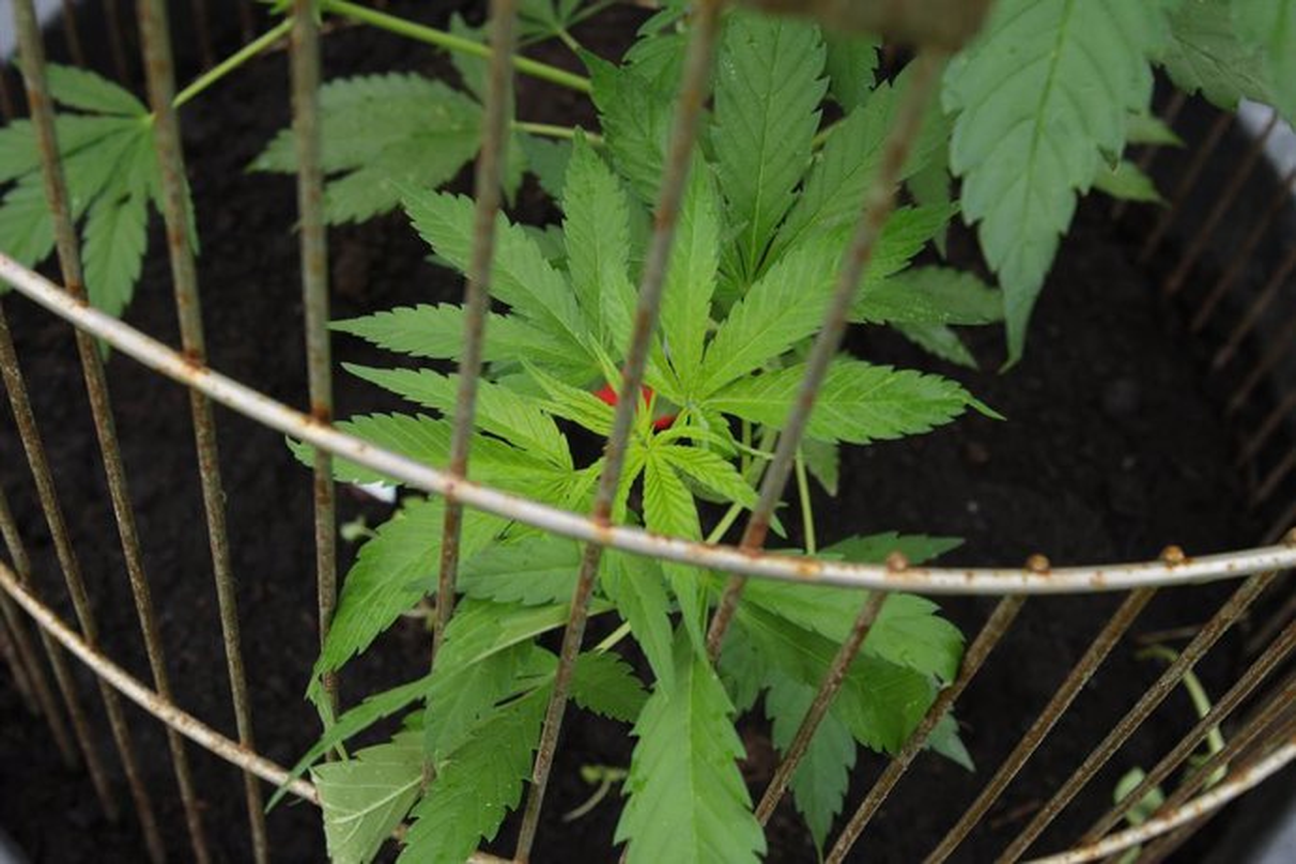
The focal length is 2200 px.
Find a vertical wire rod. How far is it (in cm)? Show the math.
Location: (831, 327)
Endpoints: (712, 660), (932, 51)
Size in the image = sqrt((932 - 712)^2 + (660 - 51)^2) = 648 px
True size ≈ 15.6 cm
Depth = focal length * true size / size in the image = 2200 * 15.6 / 648 = 53.0 cm
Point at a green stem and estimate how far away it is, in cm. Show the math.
Location: (233, 62)
Endpoints: (171, 104), (292, 21)
Size in the image = sqrt((292 - 171)^2 + (104 - 21)^2) = 147 px
True size ≈ 5.7 cm
Depth = focal length * true size / size in the image = 2200 * 5.7 / 147 = 85.3 cm
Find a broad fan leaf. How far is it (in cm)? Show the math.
Location: (765, 123)
Endpoints: (748, 275), (774, 17)
Size in the image = sqrt((774 - 748)^2 + (275 - 17)^2) = 259 px
True size ≈ 8.6 cm
Depth = focal length * true size / size in the image = 2200 * 8.6 / 259 = 73.1 cm
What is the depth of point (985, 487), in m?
1.129
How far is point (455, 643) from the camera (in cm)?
66.0
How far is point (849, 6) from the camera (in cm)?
49.1
